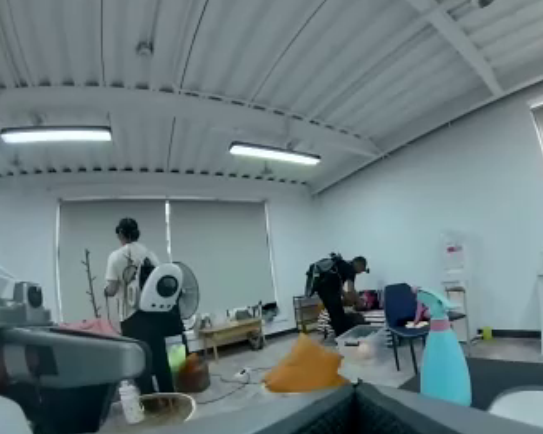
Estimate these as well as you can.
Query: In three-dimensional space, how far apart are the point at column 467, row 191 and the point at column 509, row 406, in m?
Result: 2.976 m
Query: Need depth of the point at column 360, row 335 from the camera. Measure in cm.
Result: 266.3 cm
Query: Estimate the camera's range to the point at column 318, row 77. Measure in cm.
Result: 240.9 cm
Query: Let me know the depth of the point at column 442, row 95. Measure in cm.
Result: 241.9 cm
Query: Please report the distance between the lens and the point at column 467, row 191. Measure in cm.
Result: 238.9 cm
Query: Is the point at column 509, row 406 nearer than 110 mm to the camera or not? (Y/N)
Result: N
